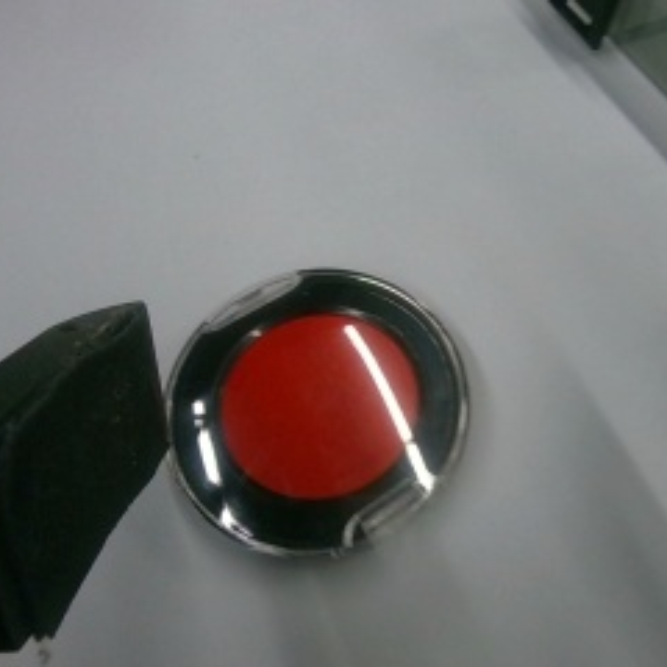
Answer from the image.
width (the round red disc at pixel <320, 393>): 0.040 m.
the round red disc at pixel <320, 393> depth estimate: 0.124 m.
